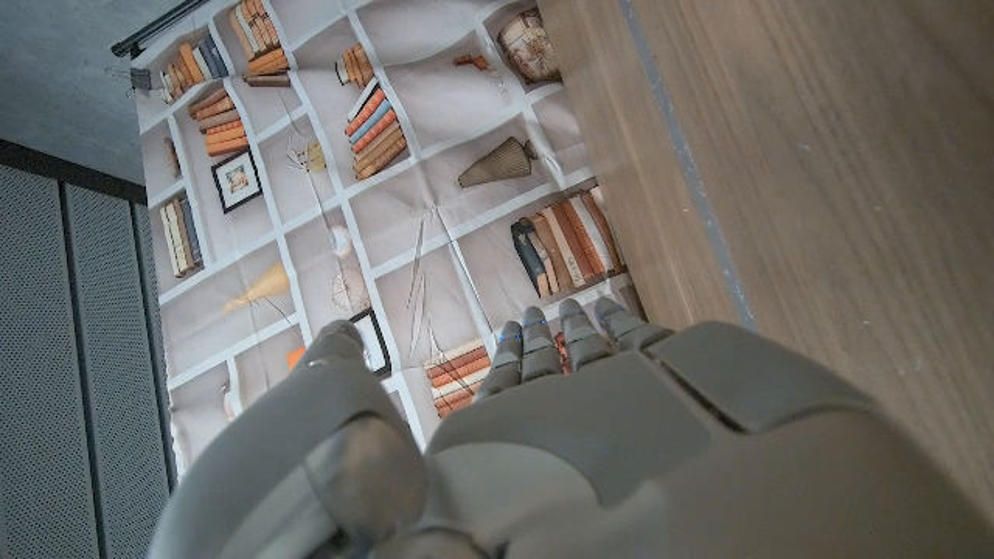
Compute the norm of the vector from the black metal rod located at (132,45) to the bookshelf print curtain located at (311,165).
~61.4 centimeters

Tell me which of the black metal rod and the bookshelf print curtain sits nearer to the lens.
the bookshelf print curtain

